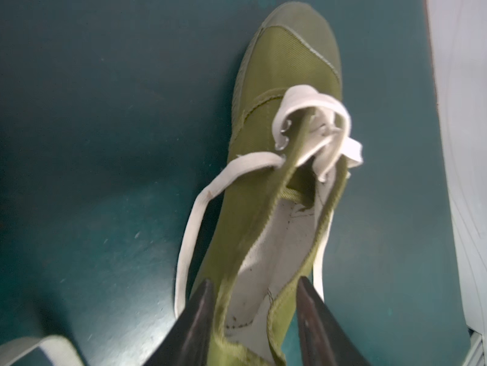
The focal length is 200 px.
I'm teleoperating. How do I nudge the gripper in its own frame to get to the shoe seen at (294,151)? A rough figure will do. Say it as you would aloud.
Right: two centimetres, up: six centimetres, forward: three centimetres
